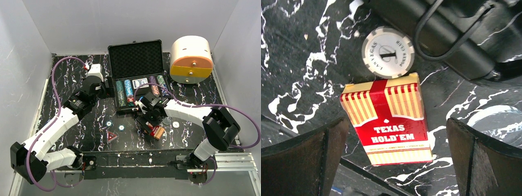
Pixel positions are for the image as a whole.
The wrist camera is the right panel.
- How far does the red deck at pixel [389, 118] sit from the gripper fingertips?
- 0.007 m
